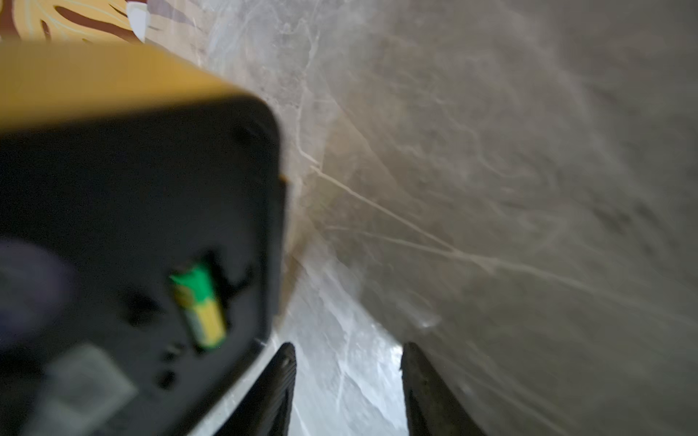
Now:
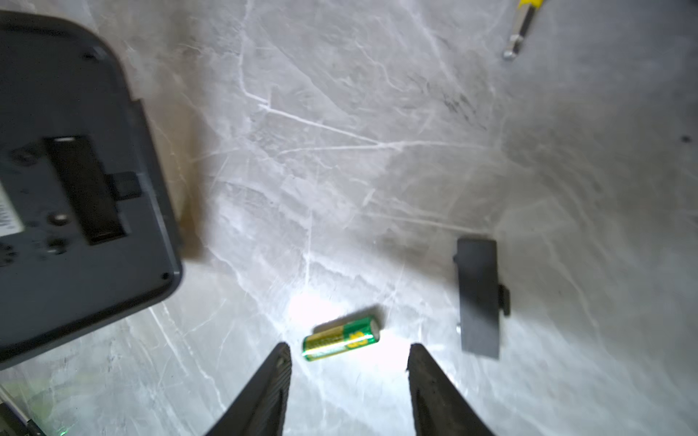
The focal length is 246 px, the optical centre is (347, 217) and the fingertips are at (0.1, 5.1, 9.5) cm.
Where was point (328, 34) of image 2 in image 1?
[396, 84]
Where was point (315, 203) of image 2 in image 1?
[357, 303]
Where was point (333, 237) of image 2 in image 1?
[376, 356]
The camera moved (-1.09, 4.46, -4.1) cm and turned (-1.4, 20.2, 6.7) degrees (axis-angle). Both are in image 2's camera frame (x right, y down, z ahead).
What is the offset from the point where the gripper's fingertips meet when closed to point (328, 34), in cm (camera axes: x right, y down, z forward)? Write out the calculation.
In image 1: (396, 84)
Lens distortion: small, but non-square pixels can throw off triangulation
Depth ≈ 14.2 cm
Right of the camera ≈ -1.1 cm
Down from the camera ≈ -9.9 cm
Offset = (right, down, depth) − fingertips = (-1.1, -9.9, 14.2) − (0.1, 5.1, 9.5) = (-1.2, -15.0, 4.7) cm
Is that point where the fingertips would close? no
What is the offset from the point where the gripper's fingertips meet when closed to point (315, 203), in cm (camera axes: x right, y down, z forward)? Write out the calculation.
In image 1: (357, 303)
Lens distortion: small
Without the rotation = (357, 303) rotated by (1.4, -20.2, -6.7) degrees = (278, 303)
Shift in y = 303 − 203 = 100 px
Pixels from centre = 303 − 217 = 86 px
Depth = (focal length × move down − pixels from centre × move ahead) / shift = (246 × 4.46 − 86 × (-4.1)) / 100 = (1097.16 − (-352.6)) / 100 = 1449.76 / 100 = 14.5 cm
Right of the camera = (x − centre x) × depth / focal length = (315 − 347) × 14.5 / 246 = -1.9 cm
Down from the camera = (y − centre y) × depth / focal length = (203 − 217) × 14.5 / 246 = -0.8 cm
Offset = (right, down, depth) − fingertips = (-1.9, -0.8, 14.5) − (0.1, 5.1, 9.5) = (-2.0, -5.9, 5.0) cm
Is that point where the fingertips would close? no
